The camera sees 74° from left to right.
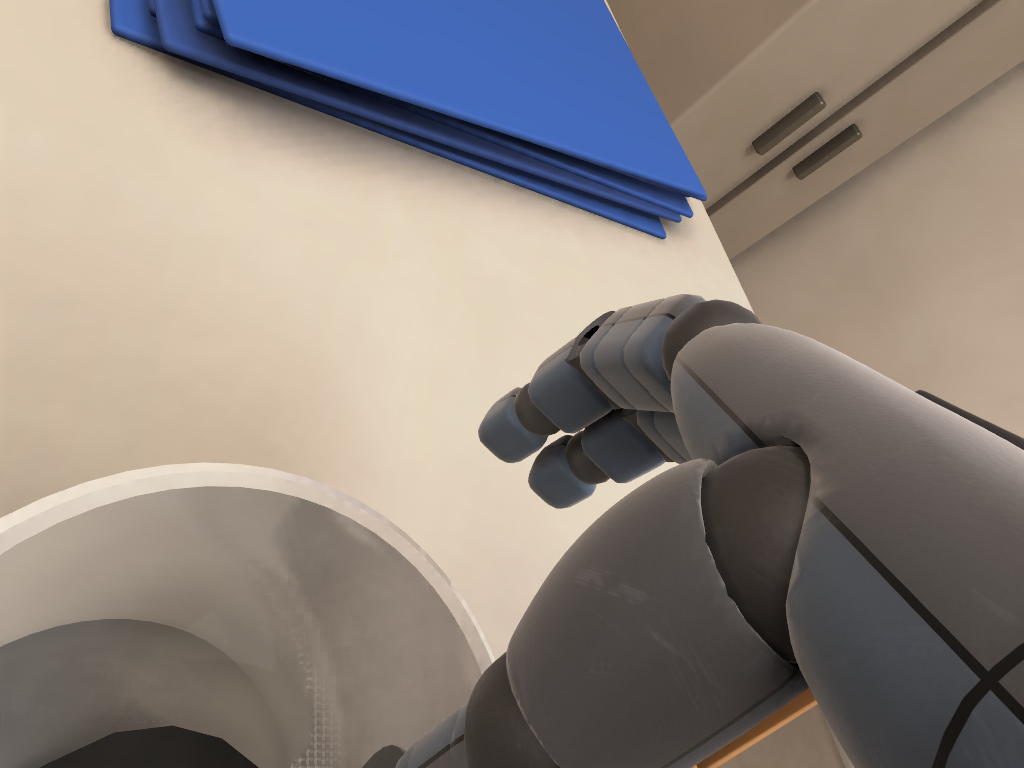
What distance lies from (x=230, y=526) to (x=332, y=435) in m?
0.11

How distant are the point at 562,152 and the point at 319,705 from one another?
0.33 metres

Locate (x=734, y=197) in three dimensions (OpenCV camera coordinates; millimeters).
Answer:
(507, -425, 1545)

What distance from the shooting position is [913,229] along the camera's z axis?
161.4 cm

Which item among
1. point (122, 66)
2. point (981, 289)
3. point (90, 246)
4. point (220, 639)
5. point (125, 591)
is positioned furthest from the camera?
point (981, 289)

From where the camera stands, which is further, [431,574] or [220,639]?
[220,639]

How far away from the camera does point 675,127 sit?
1.30m

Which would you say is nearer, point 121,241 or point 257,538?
point 257,538

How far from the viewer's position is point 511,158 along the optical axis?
378mm

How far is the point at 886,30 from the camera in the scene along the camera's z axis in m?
1.22

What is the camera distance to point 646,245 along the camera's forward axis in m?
0.48

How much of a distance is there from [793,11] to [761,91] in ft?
0.52

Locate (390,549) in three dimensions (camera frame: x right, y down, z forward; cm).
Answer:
(-2.2, 3.1, 12.5)

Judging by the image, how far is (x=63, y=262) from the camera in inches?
7.98

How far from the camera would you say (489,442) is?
178 millimetres

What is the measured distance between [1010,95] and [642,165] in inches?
60.33

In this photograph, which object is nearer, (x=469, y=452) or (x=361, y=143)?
(x=469, y=452)

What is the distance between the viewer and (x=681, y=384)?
0.10m

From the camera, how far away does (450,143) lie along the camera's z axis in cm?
34.8

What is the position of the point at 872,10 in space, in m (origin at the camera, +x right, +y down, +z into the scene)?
(0.617, -0.639, 1.161)

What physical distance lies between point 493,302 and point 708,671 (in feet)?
0.90

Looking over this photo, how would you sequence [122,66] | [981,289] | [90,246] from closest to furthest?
[90,246], [122,66], [981,289]

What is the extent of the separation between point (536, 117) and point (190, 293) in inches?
8.88
